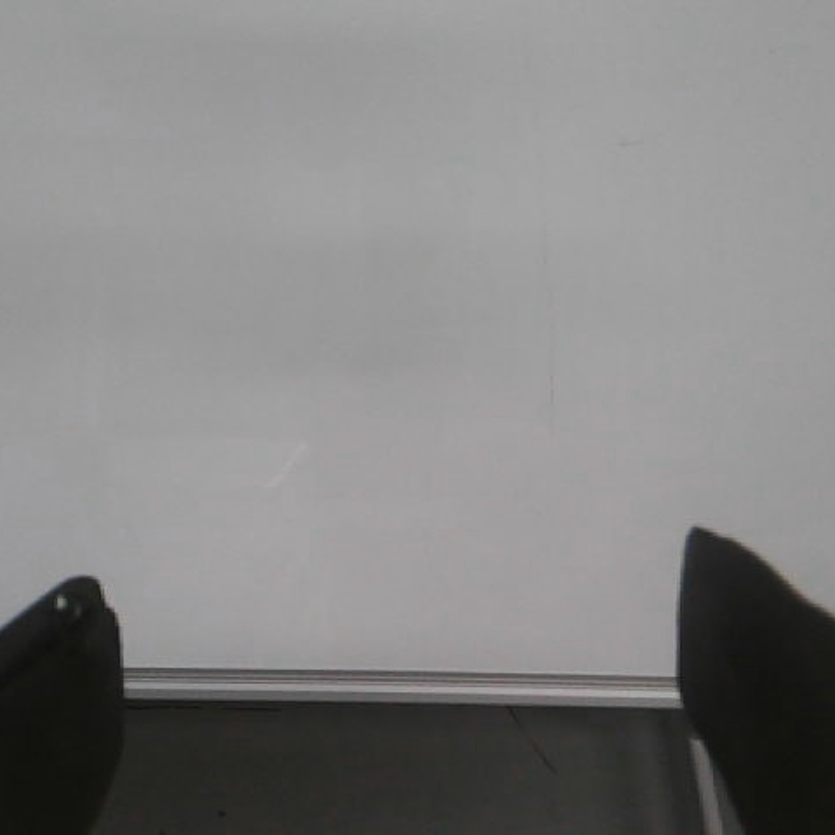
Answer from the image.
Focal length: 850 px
Q1. How far must I push the gripper forward so the fingertips line up with the whiteboard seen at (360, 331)?
A1. roughly 225 millimeters

Q2. With respect to the gripper, is the whiteboard located on the left or on the right?
A2. left

